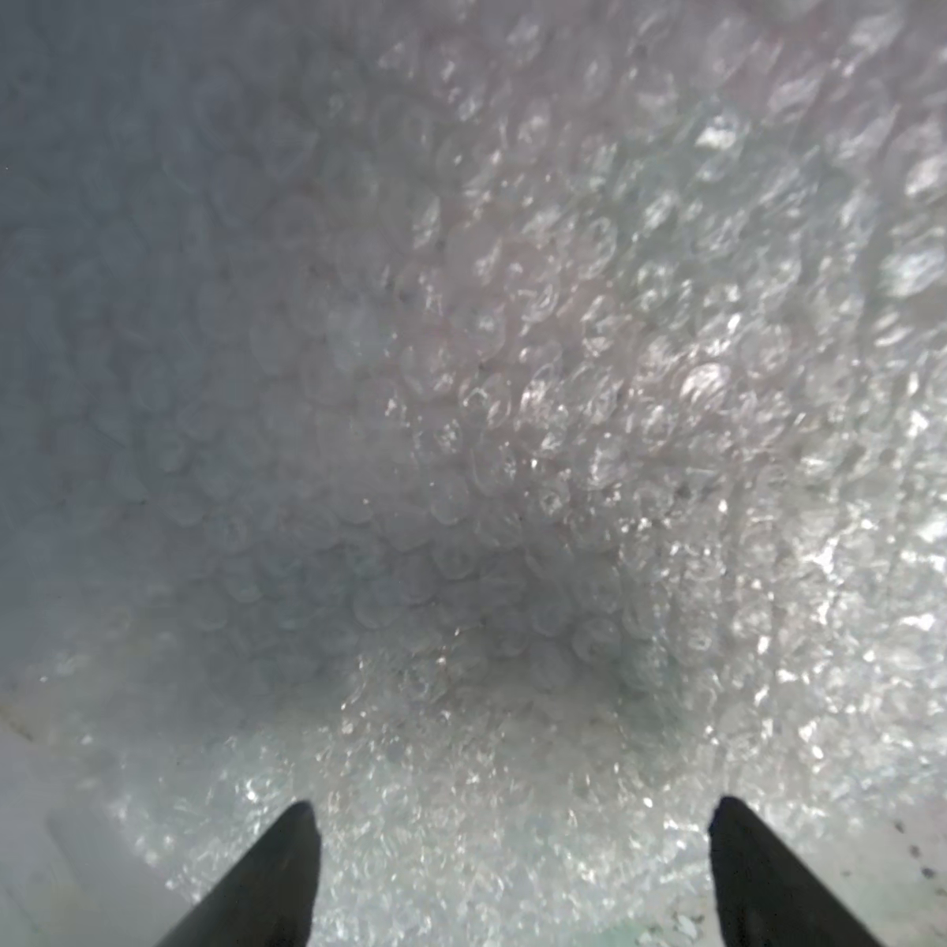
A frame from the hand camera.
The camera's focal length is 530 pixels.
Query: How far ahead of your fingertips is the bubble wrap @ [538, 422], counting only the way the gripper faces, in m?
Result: About 0.028m.
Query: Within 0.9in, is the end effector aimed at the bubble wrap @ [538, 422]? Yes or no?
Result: no
